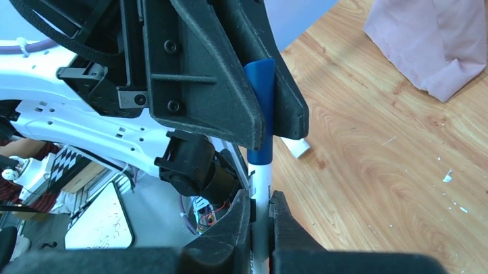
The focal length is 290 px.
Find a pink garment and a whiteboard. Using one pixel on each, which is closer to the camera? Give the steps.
Pink garment: at (426, 33), depth ≈ 45.4 cm
Whiteboard: at (100, 231), depth ≈ 72.5 cm
Compare the depths: 45.4 < 72.5
Closer: pink garment
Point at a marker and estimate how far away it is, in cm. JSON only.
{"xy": [260, 70], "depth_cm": 11.0}
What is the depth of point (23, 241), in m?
2.957
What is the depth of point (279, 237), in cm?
8.7
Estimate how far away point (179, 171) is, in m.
0.411
